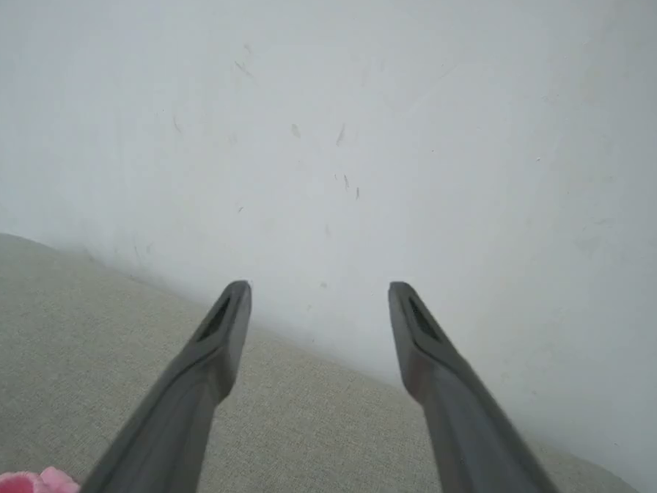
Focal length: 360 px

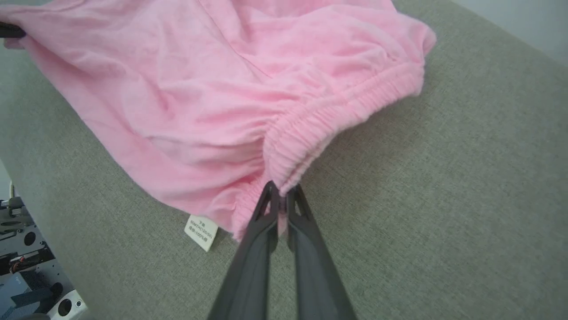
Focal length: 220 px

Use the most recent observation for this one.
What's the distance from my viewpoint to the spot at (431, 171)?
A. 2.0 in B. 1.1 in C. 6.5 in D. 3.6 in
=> C. 6.5 in
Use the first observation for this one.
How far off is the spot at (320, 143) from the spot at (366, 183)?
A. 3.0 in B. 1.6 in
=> A. 3.0 in
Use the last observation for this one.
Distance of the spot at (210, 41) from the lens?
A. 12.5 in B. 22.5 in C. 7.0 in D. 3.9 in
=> C. 7.0 in
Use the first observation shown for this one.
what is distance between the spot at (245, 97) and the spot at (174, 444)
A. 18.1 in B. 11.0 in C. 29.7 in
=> A. 18.1 in
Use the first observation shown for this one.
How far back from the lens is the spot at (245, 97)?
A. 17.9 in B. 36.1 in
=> A. 17.9 in
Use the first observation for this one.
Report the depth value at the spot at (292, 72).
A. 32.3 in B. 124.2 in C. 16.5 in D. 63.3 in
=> C. 16.5 in
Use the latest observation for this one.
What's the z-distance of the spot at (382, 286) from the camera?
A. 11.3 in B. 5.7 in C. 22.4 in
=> B. 5.7 in
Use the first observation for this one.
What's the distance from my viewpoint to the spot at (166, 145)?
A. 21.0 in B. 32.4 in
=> A. 21.0 in
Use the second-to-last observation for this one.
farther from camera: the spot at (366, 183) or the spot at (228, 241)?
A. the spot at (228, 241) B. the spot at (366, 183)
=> A. the spot at (228, 241)
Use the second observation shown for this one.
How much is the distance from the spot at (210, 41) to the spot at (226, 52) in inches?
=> 0.8 in.
